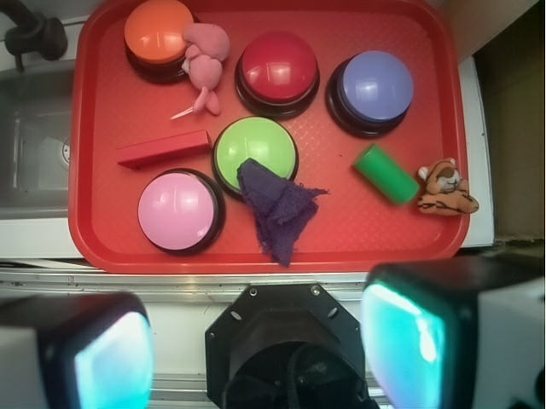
camera to the green cylinder near (386, 173) distance pls
[A] 0.266 m
[B] 0.129 m
Answer: [A] 0.266 m
Is the point at (180, 102) in excess of 0.1 m from the lens?
[A] No
[B] Yes
Answer: [B] Yes
What depth would a depth sensor at the camera report for the point at (440, 124)?
[A] 0.294 m
[B] 0.509 m
[C] 0.098 m
[D] 0.169 m
Answer: [A] 0.294 m
What is the distance between the point at (17, 104) and the green cylinder near (386, 173), measured point to point?
[A] 0.418 m
[B] 0.232 m
Answer: [A] 0.418 m
